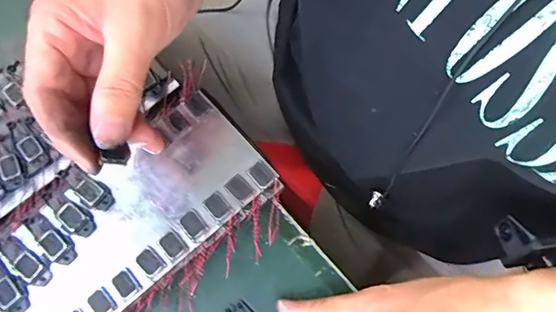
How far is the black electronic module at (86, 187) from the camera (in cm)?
28.2
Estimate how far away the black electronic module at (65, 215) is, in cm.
27.8
